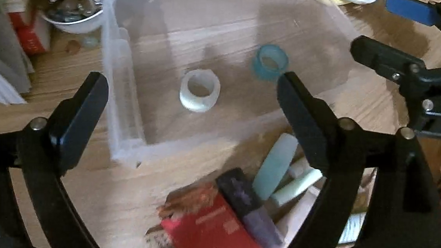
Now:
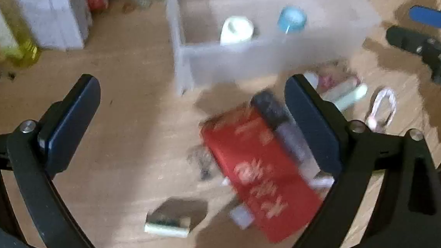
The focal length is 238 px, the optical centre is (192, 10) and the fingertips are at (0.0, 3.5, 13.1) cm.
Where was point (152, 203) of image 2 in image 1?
out of view
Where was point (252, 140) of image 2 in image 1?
[215, 230]
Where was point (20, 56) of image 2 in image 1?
out of view
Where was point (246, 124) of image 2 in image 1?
[208, 214]
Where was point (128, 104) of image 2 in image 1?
[78, 176]
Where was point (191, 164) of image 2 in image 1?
out of view
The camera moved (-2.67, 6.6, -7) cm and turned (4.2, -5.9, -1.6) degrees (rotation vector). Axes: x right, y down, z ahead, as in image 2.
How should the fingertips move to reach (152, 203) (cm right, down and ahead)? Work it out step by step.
Match in image 1: out of view, so can't triangulate
Estimated depth ~ 15.3 cm
Right of the camera ~ -3.4 cm
Down from the camera ~ 16.8 cm
From the fingertips = (right, down, depth) - fingertips = (-3.4, 16.8, 15.3) - (0.0, 3.5, 13.1) = (-3.4, 13.3, 2.2) cm
If I closed now, would that point be between the fingertips? no
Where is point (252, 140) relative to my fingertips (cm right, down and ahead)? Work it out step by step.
Match in image 1: (215, 230)
Lens distortion: too large to triangulate
Estimated depth ~ 17.6 cm
Right of the camera ~ 5.1 cm
Down from the camera ~ 11.0 cm
From the fingertips = (right, down, depth) - fingertips = (5.1, 11.0, 17.6) - (0.0, 3.5, 13.1) = (5.1, 7.5, 4.5) cm
If I closed now, would that point be between the fingertips? no
